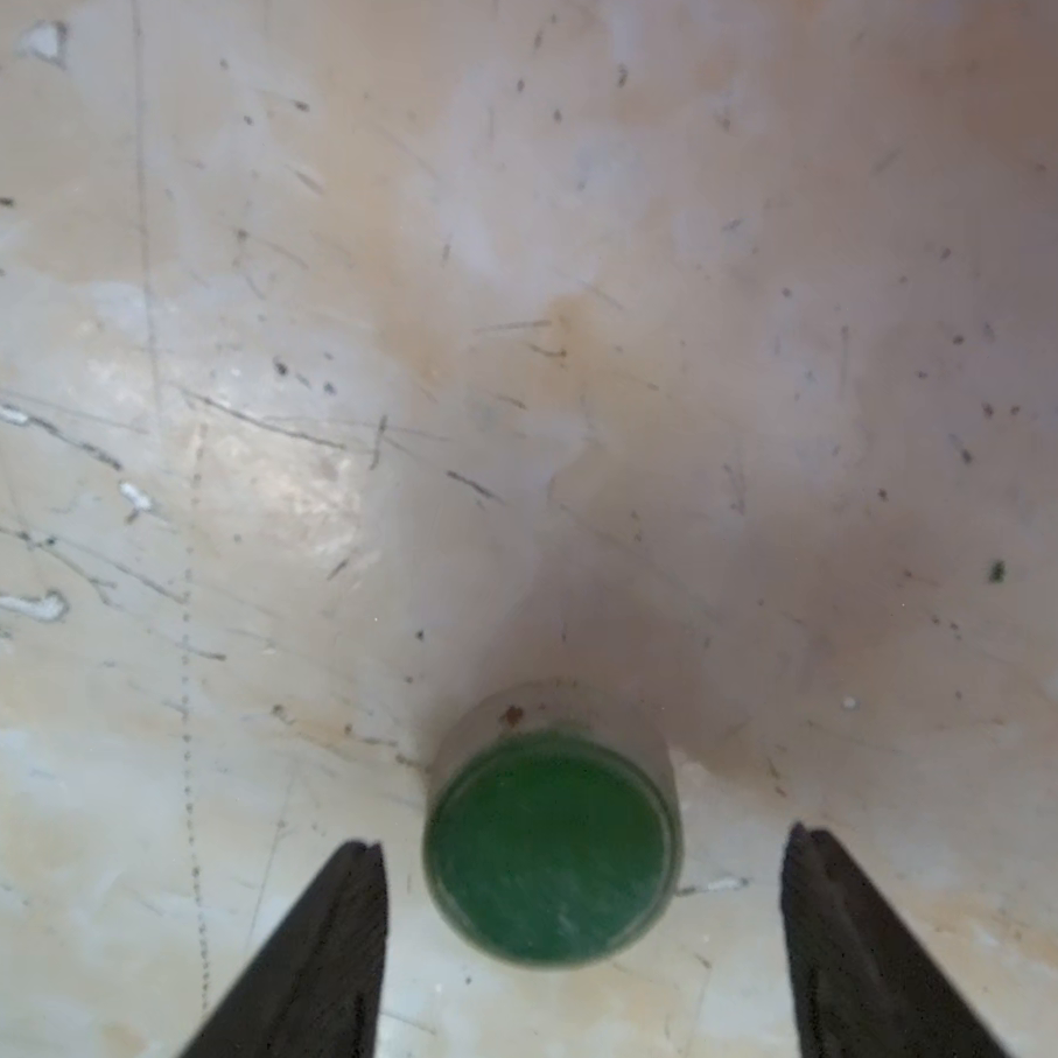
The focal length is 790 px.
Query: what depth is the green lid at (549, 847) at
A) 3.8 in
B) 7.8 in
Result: A
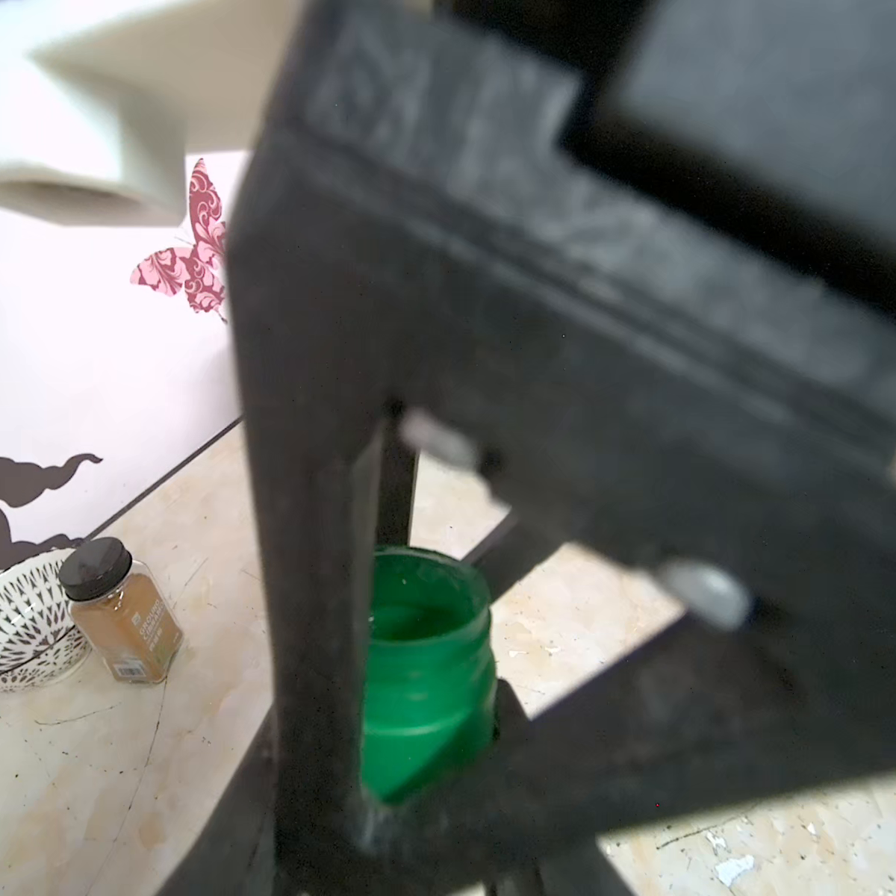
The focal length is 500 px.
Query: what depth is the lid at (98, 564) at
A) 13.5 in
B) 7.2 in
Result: A
